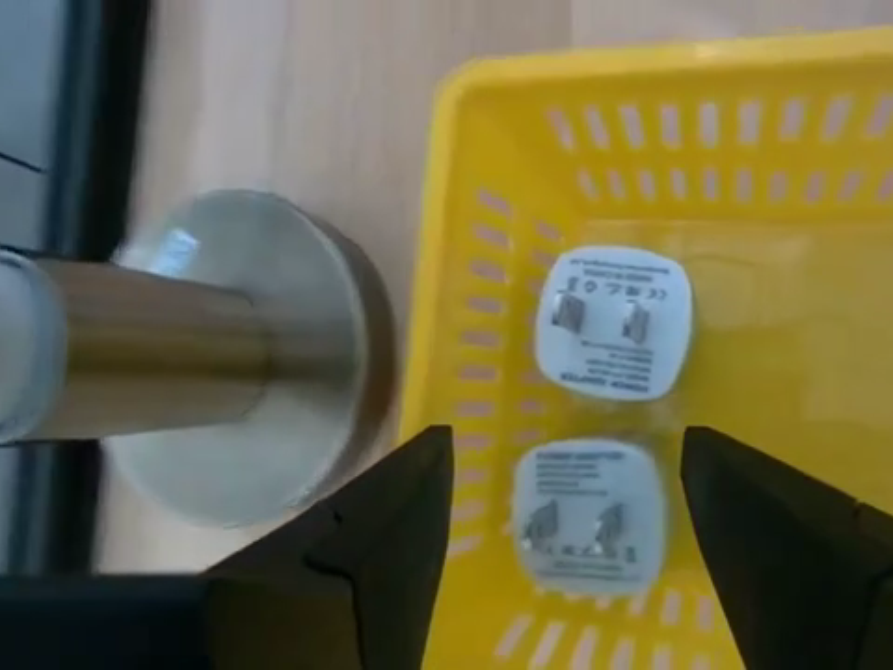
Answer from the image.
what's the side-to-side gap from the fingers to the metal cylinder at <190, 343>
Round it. Left 9 cm
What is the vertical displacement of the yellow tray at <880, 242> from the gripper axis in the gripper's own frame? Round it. Up 3 cm
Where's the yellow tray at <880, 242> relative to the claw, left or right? Right
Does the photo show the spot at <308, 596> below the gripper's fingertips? Yes
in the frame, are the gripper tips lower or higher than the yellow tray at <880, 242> Lower
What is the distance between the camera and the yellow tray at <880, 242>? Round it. Around 13 cm
